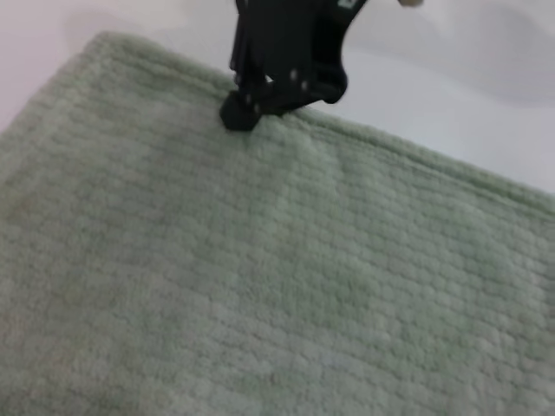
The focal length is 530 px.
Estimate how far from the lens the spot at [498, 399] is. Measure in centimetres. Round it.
Around 26 centimetres.
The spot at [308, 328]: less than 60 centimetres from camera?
yes
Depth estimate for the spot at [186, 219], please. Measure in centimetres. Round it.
28 centimetres, roughly.
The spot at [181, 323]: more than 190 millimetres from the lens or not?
yes
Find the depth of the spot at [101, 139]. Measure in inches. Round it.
Roughly 12 inches from the viewpoint.
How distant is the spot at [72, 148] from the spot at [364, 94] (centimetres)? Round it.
Just about 19 centimetres.
